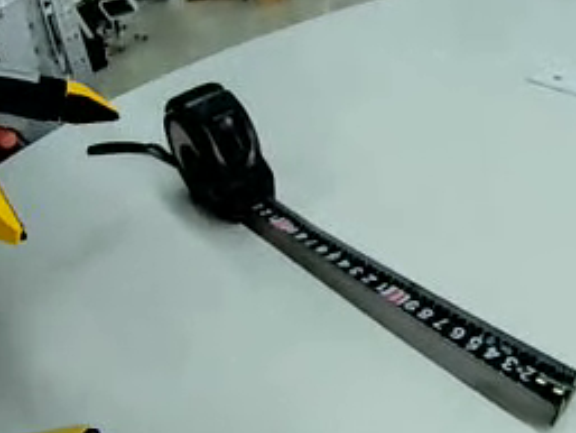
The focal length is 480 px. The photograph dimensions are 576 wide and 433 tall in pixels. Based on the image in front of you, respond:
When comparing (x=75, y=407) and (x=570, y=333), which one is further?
(x=75, y=407)

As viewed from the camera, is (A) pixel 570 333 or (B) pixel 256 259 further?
(B) pixel 256 259

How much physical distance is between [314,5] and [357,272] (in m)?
3.944

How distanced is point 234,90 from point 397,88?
19.2cm

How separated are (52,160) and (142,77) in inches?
113.31

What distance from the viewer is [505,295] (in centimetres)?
23.2

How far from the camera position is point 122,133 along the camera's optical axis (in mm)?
514

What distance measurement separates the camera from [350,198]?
1.073 feet

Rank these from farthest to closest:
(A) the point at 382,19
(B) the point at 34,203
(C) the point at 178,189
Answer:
1. (A) the point at 382,19
2. (B) the point at 34,203
3. (C) the point at 178,189

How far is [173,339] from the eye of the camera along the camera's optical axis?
0.255 m

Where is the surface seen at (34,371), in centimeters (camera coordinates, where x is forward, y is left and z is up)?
(25.2, 15.9, -9.3)

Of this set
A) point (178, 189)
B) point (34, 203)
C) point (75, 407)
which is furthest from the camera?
point (34, 203)

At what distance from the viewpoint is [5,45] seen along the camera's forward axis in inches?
39.38

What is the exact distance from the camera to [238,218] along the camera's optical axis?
328mm

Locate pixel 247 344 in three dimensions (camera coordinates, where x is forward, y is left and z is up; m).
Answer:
(0.244, 0.022, -0.067)

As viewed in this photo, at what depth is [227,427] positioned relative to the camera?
0.205 meters

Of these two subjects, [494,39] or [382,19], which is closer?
[494,39]

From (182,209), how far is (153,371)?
0.147 metres

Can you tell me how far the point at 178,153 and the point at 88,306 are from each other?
0.425ft

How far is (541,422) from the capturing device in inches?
6.70

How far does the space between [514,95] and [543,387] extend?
0.333 meters

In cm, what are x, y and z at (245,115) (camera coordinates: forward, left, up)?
(31.1, 2.9, 6.6)

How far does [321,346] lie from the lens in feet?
0.765
